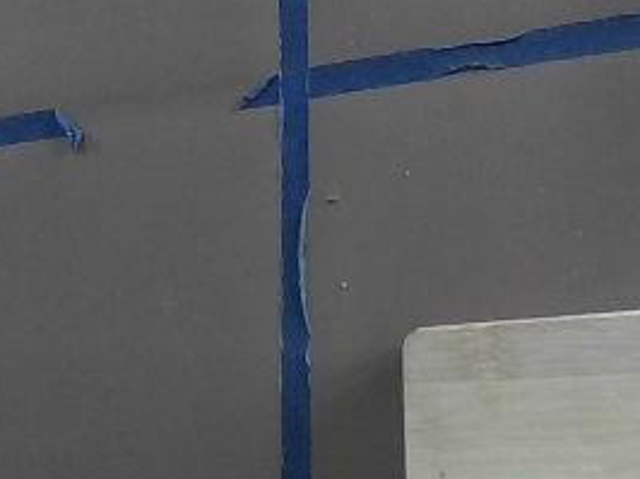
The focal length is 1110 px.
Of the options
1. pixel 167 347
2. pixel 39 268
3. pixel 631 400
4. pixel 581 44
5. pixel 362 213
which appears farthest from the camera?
pixel 39 268

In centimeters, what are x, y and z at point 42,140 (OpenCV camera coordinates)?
(-9.3, -3.4, 39.6)

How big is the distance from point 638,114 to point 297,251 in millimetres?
110

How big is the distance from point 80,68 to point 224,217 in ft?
0.266

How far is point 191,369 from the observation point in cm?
35.3

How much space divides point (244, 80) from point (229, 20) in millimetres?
22

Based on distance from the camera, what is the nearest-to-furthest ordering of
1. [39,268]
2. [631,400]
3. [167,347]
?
[631,400], [167,347], [39,268]

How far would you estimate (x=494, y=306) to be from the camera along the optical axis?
1.014ft

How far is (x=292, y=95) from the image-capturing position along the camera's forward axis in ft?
1.155

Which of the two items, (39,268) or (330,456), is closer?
(330,456)

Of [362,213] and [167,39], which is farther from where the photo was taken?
[167,39]

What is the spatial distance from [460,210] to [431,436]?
66 millimetres

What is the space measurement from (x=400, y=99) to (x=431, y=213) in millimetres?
37

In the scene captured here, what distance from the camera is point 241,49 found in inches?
14.31

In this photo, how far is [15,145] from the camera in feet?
1.315

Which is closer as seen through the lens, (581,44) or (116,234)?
(581,44)

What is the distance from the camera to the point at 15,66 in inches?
16.02

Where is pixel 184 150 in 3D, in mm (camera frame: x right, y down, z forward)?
(-43, -29, 368)

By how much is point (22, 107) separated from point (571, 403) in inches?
8.80

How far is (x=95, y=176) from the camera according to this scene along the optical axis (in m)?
0.383

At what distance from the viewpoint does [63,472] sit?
36.9cm

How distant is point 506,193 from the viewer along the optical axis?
0.313 m

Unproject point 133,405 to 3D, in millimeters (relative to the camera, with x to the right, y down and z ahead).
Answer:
(-58, 52, 361)
